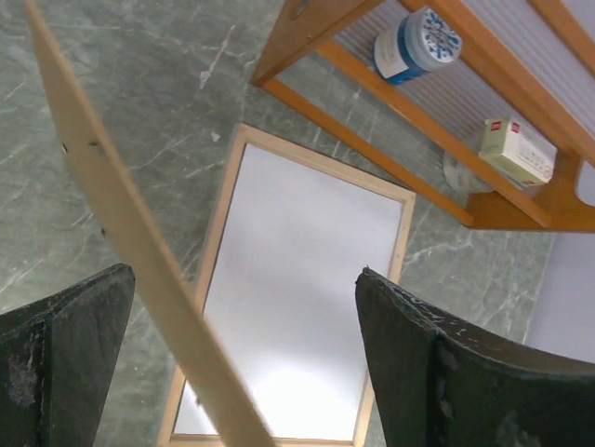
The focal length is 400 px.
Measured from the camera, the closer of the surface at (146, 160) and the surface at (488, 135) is the surface at (146, 160).
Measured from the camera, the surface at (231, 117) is 55 cm away.
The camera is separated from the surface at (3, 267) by 41 cm.
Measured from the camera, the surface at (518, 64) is 38 cm away.
